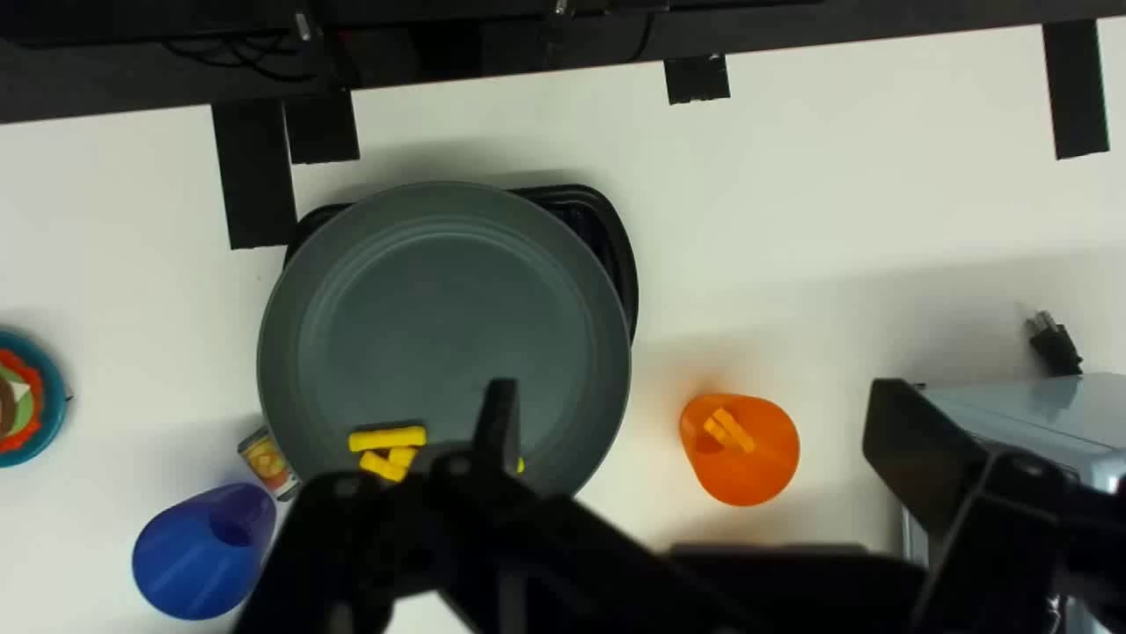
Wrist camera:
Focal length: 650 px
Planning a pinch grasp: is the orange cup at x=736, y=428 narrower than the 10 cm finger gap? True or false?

True

